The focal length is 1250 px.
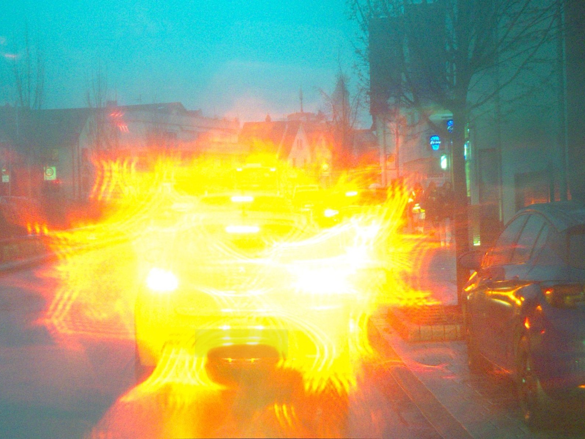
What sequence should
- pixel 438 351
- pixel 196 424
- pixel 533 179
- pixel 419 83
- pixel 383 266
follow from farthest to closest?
pixel 533 179 → pixel 383 266 → pixel 419 83 → pixel 438 351 → pixel 196 424

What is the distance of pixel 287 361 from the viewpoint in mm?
9347

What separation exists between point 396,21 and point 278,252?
4.56 m

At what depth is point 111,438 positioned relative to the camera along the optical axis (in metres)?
8.58

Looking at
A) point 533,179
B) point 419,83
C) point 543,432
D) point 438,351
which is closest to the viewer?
point 543,432

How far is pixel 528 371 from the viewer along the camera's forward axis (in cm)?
822

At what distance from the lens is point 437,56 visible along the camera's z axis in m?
13.5

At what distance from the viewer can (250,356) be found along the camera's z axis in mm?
9334

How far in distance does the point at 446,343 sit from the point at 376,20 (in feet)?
12.6

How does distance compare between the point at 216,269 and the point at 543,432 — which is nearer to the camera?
the point at 543,432

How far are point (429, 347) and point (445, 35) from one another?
3.39 metres

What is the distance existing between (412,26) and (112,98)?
122ft

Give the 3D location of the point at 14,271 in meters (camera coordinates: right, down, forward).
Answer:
(-5.57, 1.03, 25.00)

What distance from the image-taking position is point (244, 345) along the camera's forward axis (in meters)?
9.35

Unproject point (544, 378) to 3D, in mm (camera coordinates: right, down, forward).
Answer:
(1547, 968, 7716)

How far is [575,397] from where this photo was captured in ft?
24.3

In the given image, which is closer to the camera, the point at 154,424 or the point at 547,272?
the point at 547,272

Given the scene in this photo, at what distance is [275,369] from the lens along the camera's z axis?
9.37m

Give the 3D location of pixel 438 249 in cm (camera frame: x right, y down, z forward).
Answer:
(470, 95, 4031)

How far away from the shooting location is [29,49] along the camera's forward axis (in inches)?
1398

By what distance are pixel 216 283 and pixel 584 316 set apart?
9.83 feet

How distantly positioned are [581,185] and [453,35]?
9.95 metres
